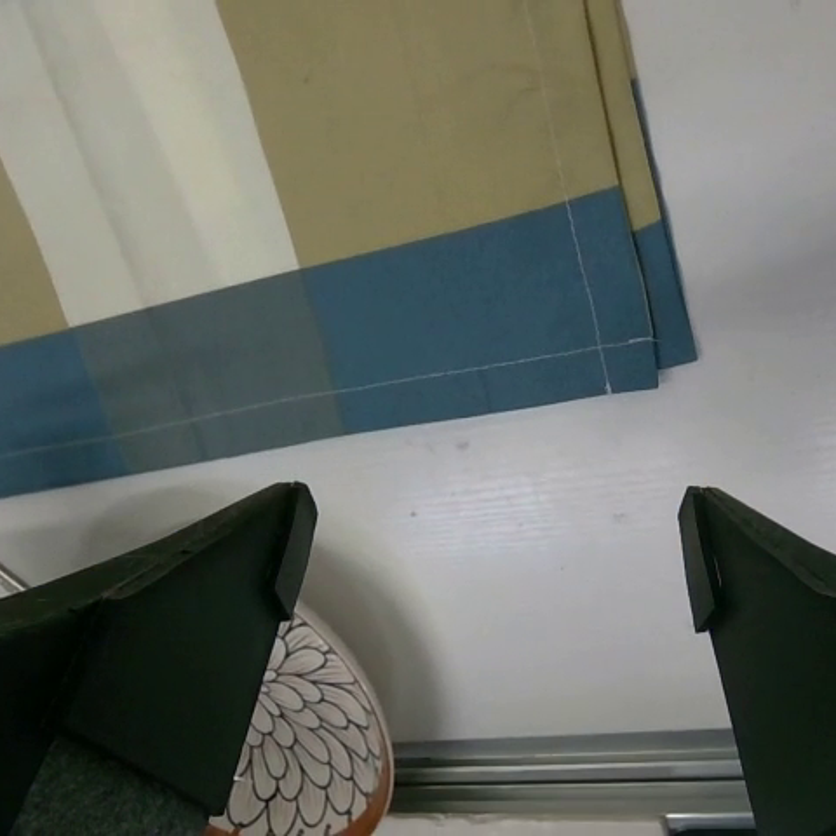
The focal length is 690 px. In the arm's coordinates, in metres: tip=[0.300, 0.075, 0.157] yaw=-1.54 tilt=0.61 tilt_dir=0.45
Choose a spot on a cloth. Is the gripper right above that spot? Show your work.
Cloth: at (248, 227)
Going straight down, the gripper lands at: (602, 355)
Error right in the picture ≈ -0.157 m
Error up in the picture ≈ 0.048 m
Picture right, in the arm's axes = (cos(yaw), sin(yaw)) = (cos(-1.54), sin(-1.54)) = (0.031, -1.000)
Picture up, in the arm's axes = (-sin(yaw), cos(yaw)) = (1.000, 0.031)
Move = error right × picture right + error up × picture up = -0.157 × (0.031, -1.000) + 0.048 × (1.000, 0.031) = (0.043, 0.158) m
Target = tip + move = (0.300, 0.075) + (0.043, 0.158) = (0.343, 0.233) m
Distance to move = √(0.043² + 0.158²) = 0.164 m
Lined up (within 0.02 m)? 0.164 ≥ 0.02, so no
